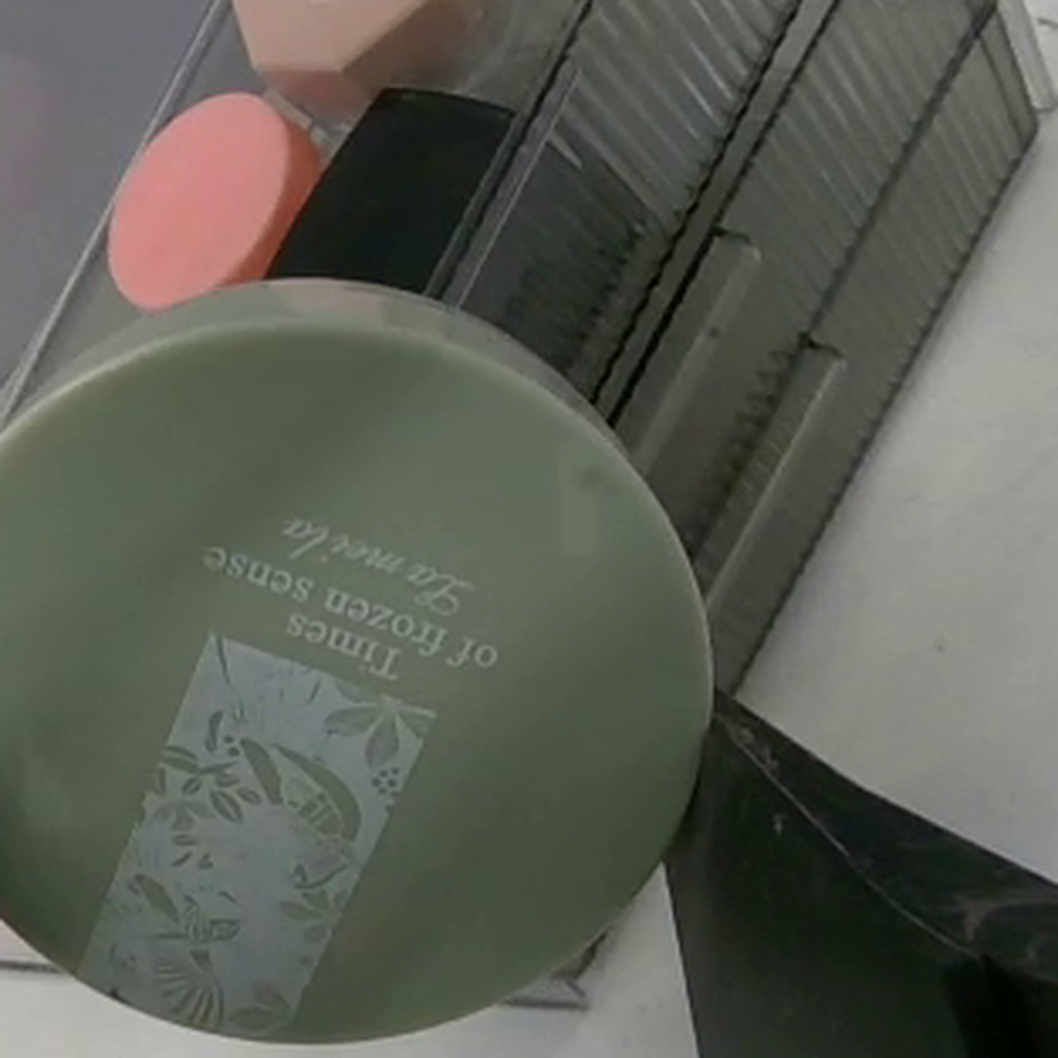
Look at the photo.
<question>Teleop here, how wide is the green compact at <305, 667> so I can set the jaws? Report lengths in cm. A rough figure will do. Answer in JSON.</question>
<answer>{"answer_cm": 7}</answer>
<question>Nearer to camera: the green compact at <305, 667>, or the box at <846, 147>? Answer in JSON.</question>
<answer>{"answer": "green compact"}</answer>
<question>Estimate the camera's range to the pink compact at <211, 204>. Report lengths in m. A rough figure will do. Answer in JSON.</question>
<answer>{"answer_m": 0.30}</answer>
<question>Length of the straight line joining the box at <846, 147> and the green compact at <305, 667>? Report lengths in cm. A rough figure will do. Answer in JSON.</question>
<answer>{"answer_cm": 20}</answer>
